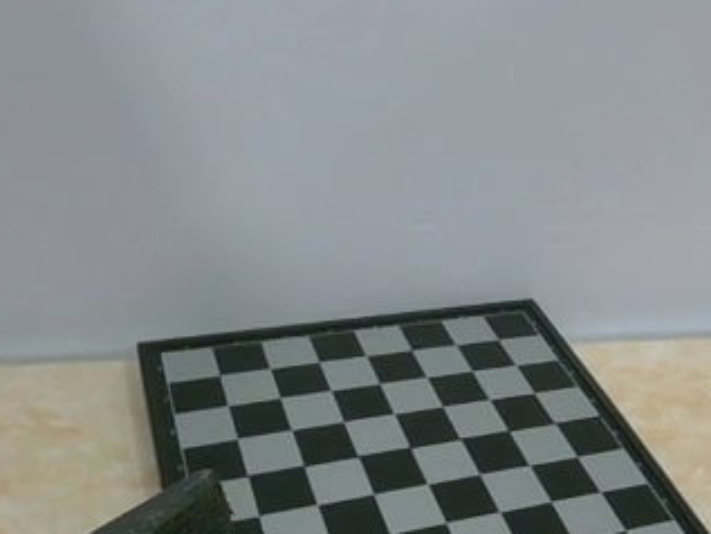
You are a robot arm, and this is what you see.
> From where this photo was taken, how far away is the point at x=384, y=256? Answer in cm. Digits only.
76.8
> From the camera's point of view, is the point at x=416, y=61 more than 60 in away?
nope
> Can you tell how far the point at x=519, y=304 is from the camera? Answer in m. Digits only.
0.800
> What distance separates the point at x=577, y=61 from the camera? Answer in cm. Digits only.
69.9
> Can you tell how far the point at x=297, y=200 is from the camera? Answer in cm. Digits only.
73.8
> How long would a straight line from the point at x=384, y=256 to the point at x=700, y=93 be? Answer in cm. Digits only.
27.2
